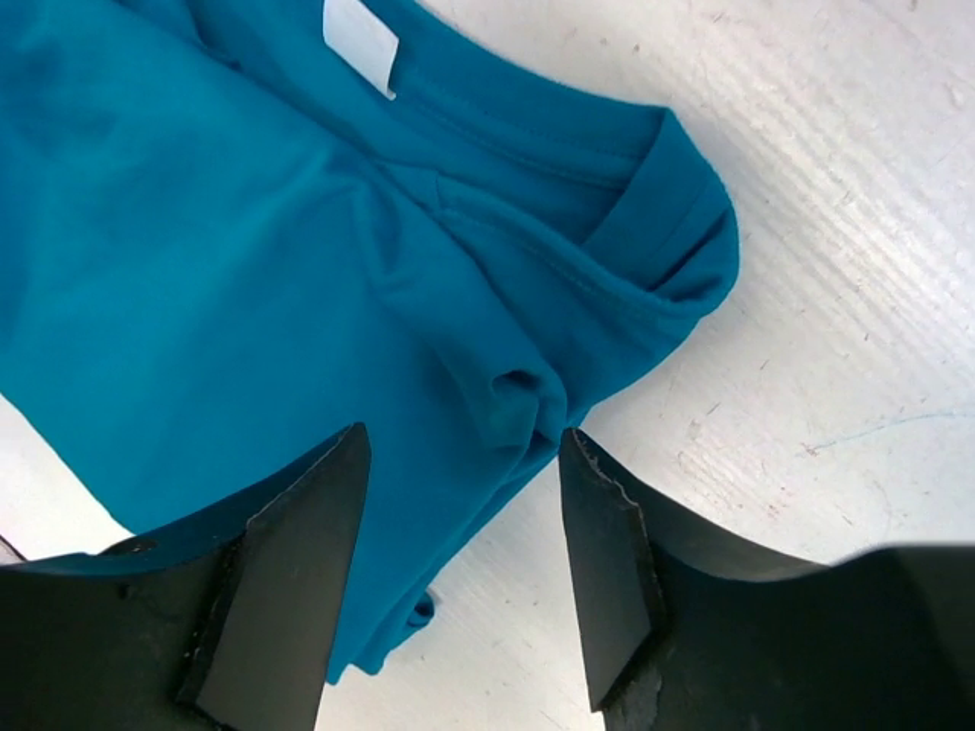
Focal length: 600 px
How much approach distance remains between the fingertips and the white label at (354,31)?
4 in

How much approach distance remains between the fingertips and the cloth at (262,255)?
2 in

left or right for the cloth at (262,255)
left

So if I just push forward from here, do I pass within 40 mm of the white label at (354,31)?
no

